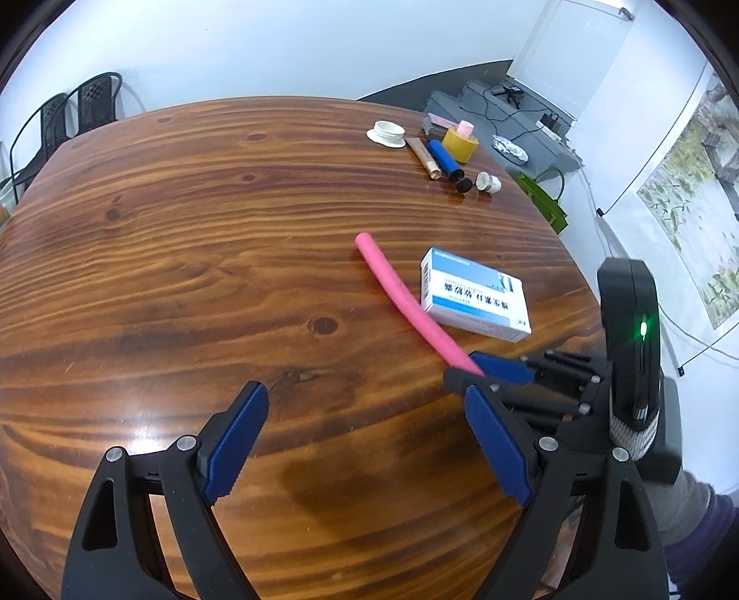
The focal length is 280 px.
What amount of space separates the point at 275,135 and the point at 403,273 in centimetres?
28.8

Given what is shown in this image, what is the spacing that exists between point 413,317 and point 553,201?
1.223m

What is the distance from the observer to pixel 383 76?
1.272m

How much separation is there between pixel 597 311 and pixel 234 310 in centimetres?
48.9

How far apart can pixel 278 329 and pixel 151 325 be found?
0.348 feet

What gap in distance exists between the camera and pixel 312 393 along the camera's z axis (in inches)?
7.36

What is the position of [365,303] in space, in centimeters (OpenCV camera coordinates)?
(0.1, -0.6, 23.5)

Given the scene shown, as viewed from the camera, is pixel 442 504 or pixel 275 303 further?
pixel 275 303

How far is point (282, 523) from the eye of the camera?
136 millimetres

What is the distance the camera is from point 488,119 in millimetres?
1249

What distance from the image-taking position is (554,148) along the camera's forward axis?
92.4 centimetres

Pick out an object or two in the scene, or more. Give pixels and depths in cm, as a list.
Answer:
- tube [396, 290]: 23.2 cm
- box [475, 295]: 23.9 cm

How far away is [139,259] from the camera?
0.199 m

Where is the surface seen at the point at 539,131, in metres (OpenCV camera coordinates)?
(0.859, -0.876, 0.990)

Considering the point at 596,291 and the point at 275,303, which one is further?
the point at 596,291

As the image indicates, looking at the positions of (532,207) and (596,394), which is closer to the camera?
(596,394)

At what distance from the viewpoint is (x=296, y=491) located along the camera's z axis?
150 mm

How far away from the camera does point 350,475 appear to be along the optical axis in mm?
164
